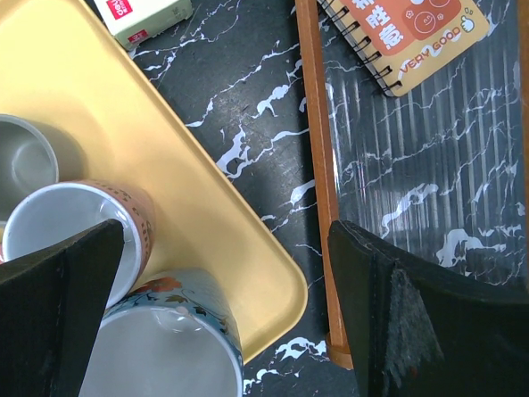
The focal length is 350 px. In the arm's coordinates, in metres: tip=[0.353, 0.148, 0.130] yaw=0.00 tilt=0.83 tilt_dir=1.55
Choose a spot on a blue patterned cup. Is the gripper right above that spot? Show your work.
Blue patterned cup: at (167, 341)
Where the gripper would land: (226, 201)
Gap right in the picture ≈ -0.042 m
Gap up in the picture ≈ -0.099 m
Picture right, in the arm's axes = (cos(yaw), sin(yaw)) = (cos(0.00), sin(0.00)) = (1.000, 0.000)
Picture up, in the arm's axes = (-sin(yaw), cos(yaw)) = (0.000, 1.000)
Move = gap right × picture right + gap up × picture up = -0.042 × (1.000, 0.000) + (-0.099) × (0.000, 1.000) = (-0.042, -0.099) m
Goal = tip + move = (0.353, 0.148) + (-0.042, -0.099) = (0.311, 0.049) m
Distance to move = √((-0.042)² + (-0.099)²) = 0.108 m
Lined up (within 0.02 m)? 0.108 ≥ 0.02, so no
